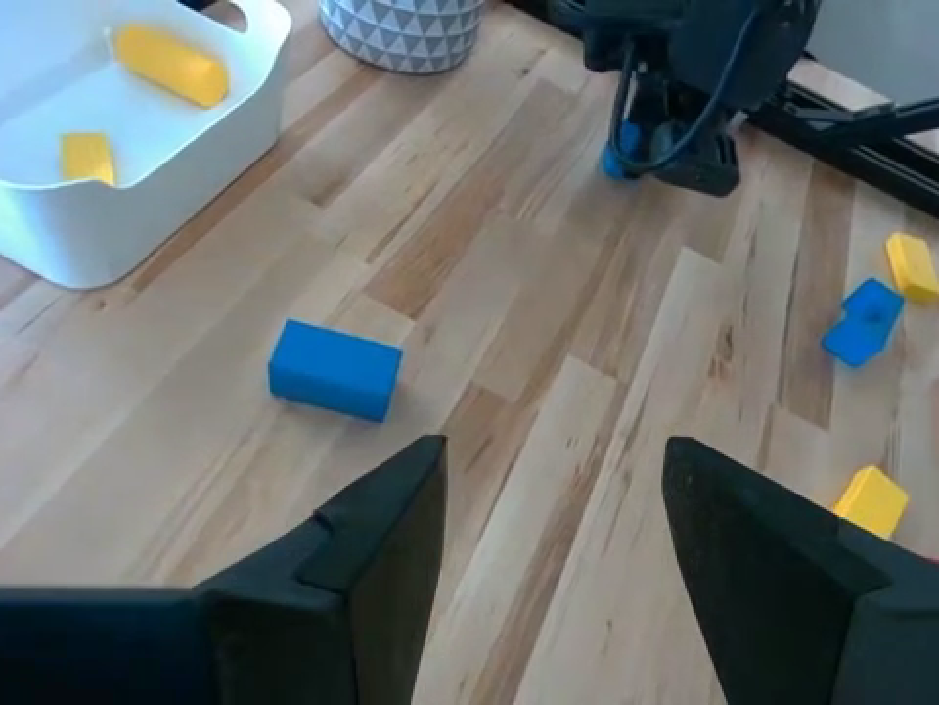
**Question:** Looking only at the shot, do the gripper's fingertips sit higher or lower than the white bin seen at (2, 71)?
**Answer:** Lower

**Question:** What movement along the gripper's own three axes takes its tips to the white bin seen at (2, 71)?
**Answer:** 30.8 cm to the left, 8.8 cm up and 30.6 cm forward

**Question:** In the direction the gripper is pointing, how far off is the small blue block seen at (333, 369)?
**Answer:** 19.7 cm

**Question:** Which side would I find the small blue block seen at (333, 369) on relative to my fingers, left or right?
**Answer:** Left

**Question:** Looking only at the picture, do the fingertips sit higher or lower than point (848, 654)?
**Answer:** Higher

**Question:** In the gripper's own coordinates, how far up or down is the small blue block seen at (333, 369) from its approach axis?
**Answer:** 5.7 cm down

